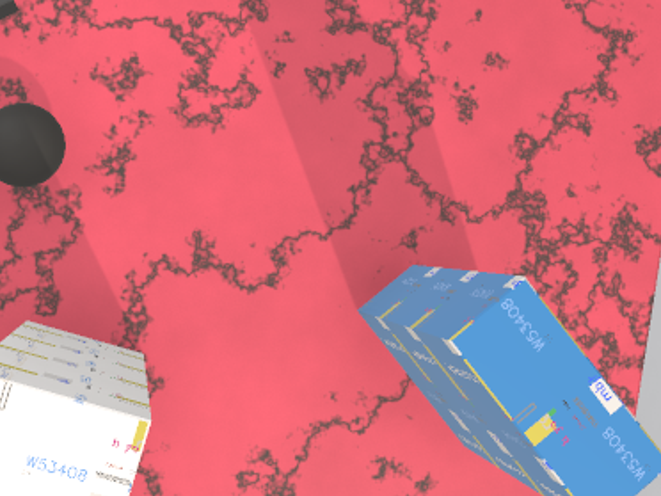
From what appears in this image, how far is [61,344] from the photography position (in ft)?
1.71

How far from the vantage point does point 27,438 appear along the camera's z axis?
37.1 centimetres

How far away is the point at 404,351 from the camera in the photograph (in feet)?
1.84

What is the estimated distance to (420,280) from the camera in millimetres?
565

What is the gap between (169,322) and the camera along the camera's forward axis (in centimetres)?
59.3

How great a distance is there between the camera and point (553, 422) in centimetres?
44.3

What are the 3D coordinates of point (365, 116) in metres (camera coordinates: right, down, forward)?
(0.017, -0.066, 0.608)

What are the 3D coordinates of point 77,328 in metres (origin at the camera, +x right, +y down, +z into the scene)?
(-0.124, 0.039, 0.586)

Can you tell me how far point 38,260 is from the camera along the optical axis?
582 millimetres

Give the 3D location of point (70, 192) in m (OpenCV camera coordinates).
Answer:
(-0.127, -0.027, 0.584)

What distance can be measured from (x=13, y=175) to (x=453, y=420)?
23.7 cm

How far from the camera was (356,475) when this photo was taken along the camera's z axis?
60.9 centimetres

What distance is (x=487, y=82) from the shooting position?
61.9 cm
